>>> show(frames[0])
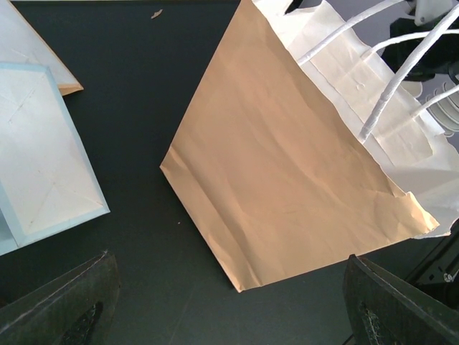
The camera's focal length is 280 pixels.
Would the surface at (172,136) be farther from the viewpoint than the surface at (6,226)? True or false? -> True.
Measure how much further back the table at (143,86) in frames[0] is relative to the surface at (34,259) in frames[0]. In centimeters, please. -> It's 16.0 cm deeper.
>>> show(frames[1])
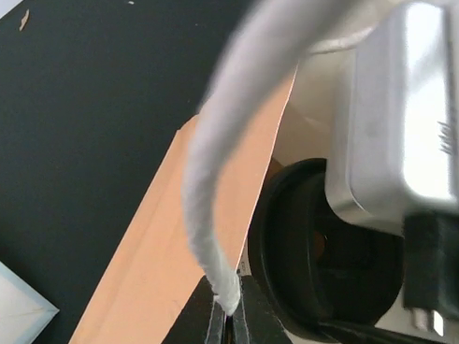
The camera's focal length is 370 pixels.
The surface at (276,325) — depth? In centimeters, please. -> I'd say 6.5 cm.
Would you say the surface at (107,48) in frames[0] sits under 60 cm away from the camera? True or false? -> True.
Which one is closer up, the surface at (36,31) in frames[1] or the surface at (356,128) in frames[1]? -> the surface at (356,128) in frames[1]
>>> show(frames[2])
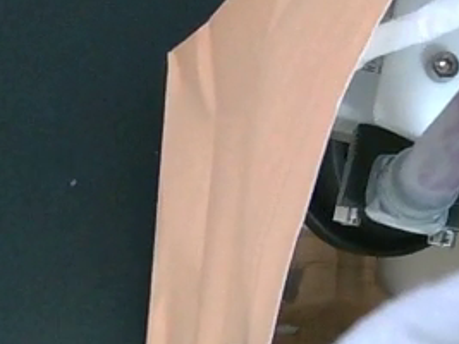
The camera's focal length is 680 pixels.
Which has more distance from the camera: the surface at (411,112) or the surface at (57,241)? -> The surface at (57,241) is the farther one.
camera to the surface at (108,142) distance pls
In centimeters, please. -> That's 37.0 cm.
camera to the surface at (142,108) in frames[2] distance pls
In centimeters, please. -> The surface at (142,108) in frames[2] sits about 37.6 cm away.
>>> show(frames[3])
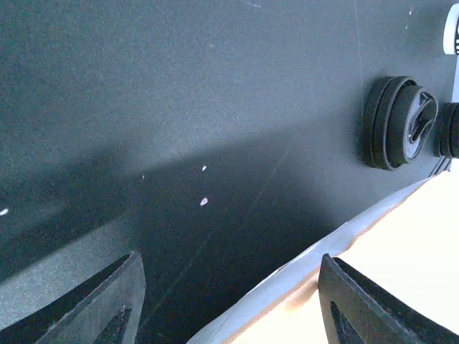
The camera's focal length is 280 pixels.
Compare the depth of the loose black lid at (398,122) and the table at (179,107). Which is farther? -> That would be the loose black lid.
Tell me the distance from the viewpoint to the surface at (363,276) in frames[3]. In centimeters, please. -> Its depth is about 7.4 cm.
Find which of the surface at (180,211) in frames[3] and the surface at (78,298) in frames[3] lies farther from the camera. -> The surface at (180,211) in frames[3], it's more distant.
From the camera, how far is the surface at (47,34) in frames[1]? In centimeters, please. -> I'd say 51.6 cm.
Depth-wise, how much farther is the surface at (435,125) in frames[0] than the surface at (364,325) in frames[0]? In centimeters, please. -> Close to 16.2 cm.
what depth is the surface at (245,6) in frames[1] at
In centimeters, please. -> 49.4 cm or so.
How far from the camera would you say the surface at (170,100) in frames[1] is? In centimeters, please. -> About 44.5 cm.
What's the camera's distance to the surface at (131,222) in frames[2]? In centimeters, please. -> Estimated at 36.5 cm.
